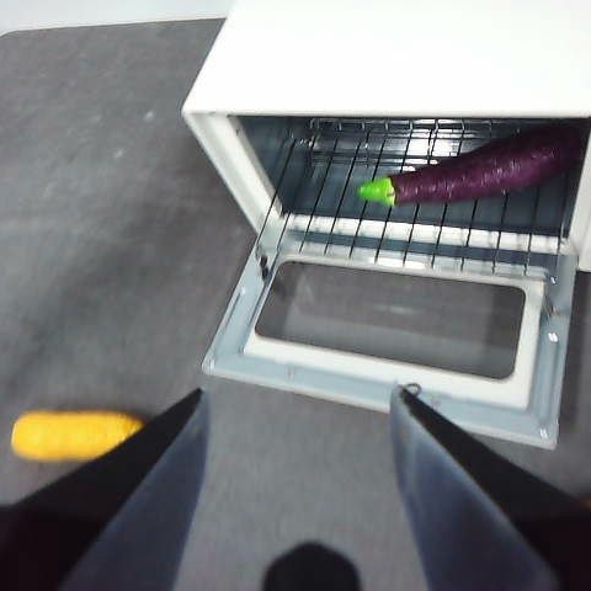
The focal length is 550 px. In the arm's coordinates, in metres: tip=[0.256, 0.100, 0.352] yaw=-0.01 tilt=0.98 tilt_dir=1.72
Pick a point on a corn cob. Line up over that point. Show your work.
Corn cob: at (76, 434)
Spot straight below the gripper: (405, 582)
Offset right in the image ~ -0.275 m
Offset up in the image ~ 0.119 m
Image right, in the arm's axes = (cos(yaw), sin(yaw)) = (cos(-0.01), sin(-0.01)) = (1.000, -0.010)
Image up, in the arm's axes = (-sin(yaw), cos(yaw)) = (0.010, 1.000)
Move = offset right * image right + offset up * image up = -0.275 * (1.000, -0.010) + 0.119 * (0.010, 1.000) = (-0.274, 0.122) m
New position = tip + move = (0.256, 0.100) + (-0.274, 0.122) = (-0.018, 0.222) m
Length of the move = sqrt((-0.274)**2 + 0.122**2) = 0.300 m
Lined up to begin with (within 0.02 m)? 0.300 >= 0.02, so no
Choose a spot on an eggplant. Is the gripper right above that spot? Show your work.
Eggplant: at (479, 170)
Spot straight below the gripper: (405, 582)
Offset right in the image ~ 0.092 m
Offset up in the image ~ 0.264 m
Image right, in the arm's axes = (cos(yaw), sin(yaw)) = (cos(-0.01), sin(-0.01)) = (1.000, -0.010)
Image up, in the arm's axes = (-sin(yaw), cos(yaw)) = (0.010, 1.000)
Move = offset right * image right + offset up * image up = 0.092 * (1.000, -0.010) + 0.264 * (0.010, 1.000) = (0.095, 0.263) m
New position = tip + move = (0.256, 0.100) + (0.095, 0.263) = (0.351, 0.363) m
Length of the move = sqrt(0.095**2 + 0.263**2) = 0.280 m
Lined up (within 0.02 m)? 0.280 >= 0.02, so no
